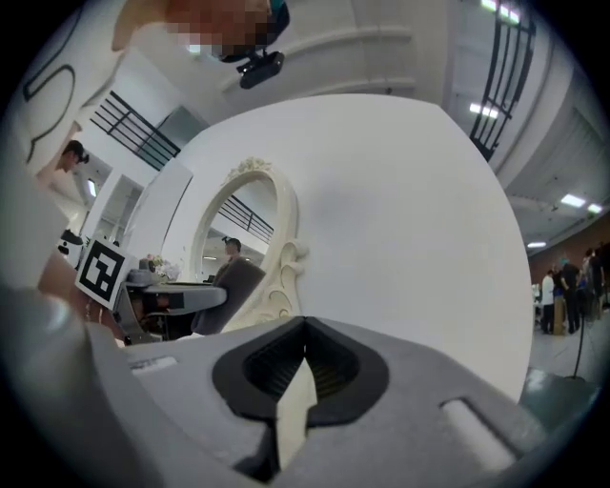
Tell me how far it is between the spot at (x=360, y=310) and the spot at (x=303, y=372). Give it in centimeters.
19.7 centimeters.
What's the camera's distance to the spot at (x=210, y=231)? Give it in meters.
0.649 meters.
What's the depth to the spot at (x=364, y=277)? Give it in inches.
13.1 inches.
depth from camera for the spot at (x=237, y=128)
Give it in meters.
1.083 meters.
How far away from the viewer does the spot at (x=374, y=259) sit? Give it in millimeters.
339 millimeters.
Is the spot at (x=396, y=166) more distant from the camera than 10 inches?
Yes.
